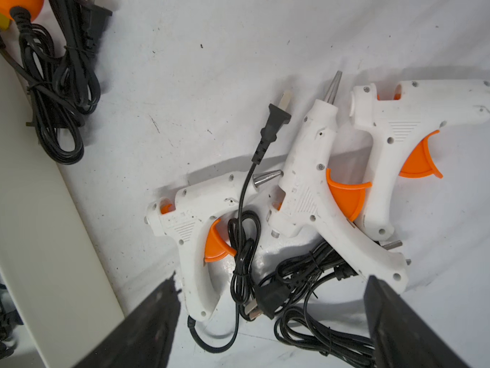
If I wanted my jaws lined up with the larger white glue gun located at (308, 207), how far would I slide sideways? Report lengths in centimetres.
Answer:
right: 2.4
How far does the TCP still need to travel forward to reach the level of the larger white glue gun located at (308, 207)? Report lengths in centimetres.
Answer:
8.6
